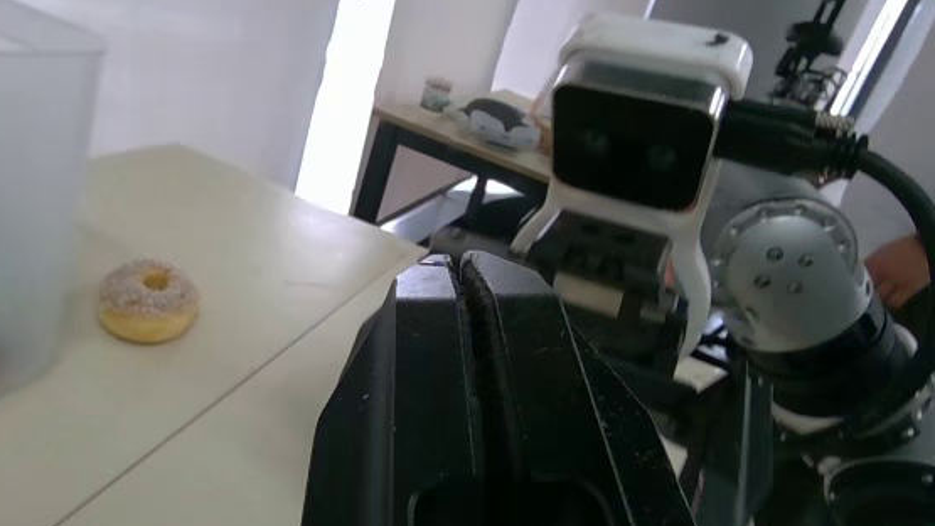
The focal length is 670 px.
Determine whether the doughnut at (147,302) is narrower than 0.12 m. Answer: yes
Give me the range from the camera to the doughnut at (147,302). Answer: Around 0.491 m.
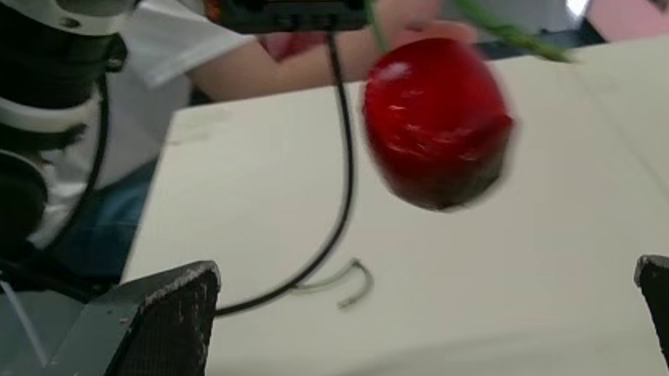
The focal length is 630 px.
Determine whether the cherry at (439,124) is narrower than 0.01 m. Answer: no
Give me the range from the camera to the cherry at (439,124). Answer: Around 0.095 m.
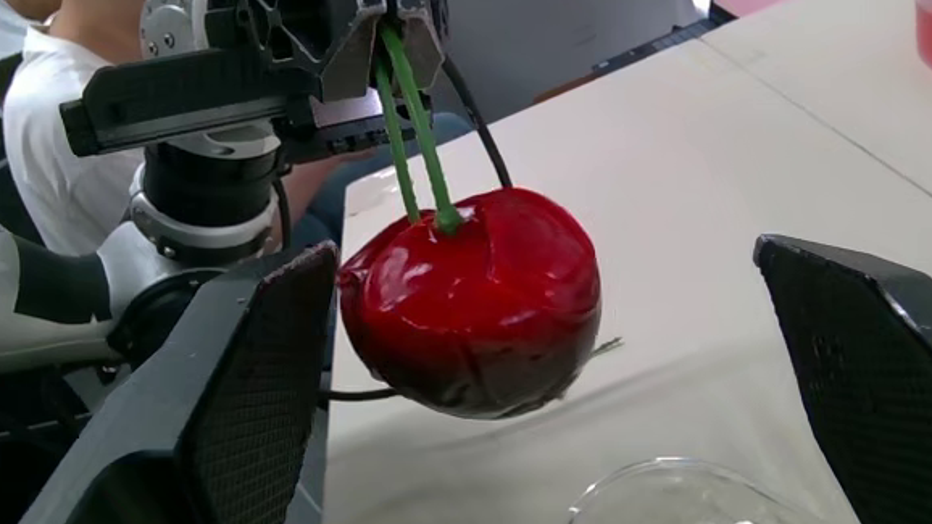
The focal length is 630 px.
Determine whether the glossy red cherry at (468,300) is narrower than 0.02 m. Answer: no
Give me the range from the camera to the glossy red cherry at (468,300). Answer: Around 0.082 m.
